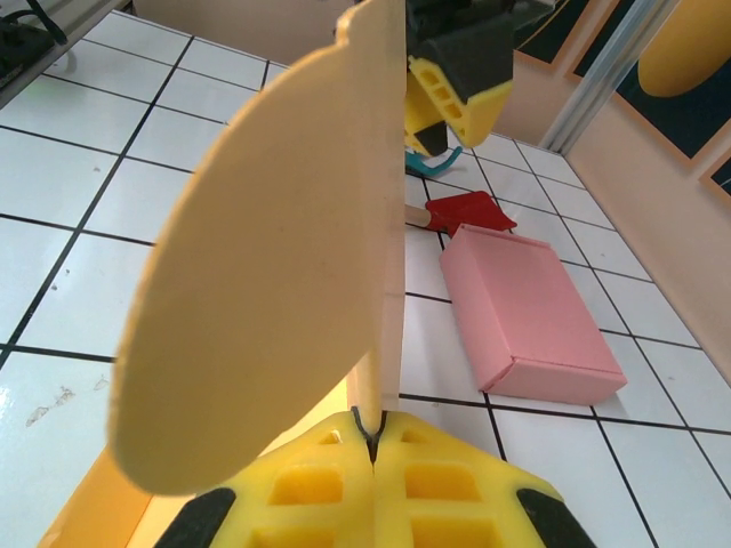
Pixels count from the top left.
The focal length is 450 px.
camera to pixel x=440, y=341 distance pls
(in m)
That's 0.357 meters.

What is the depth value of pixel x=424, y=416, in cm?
About 30.2 centimeters from the camera.

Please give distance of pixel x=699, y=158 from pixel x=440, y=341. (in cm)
Straight line: 47.2 centimeters.

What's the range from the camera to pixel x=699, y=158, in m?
It's 0.571 meters away.

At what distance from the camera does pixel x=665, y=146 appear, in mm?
About 622 millimeters from the camera.

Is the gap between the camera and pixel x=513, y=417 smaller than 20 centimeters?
No.

